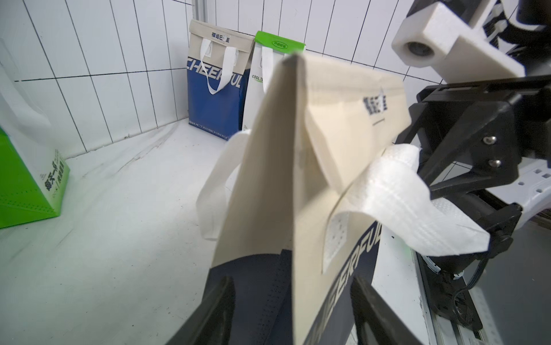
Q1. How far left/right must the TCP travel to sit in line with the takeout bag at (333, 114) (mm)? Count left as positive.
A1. -14

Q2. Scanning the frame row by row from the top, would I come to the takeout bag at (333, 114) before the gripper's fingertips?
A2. yes

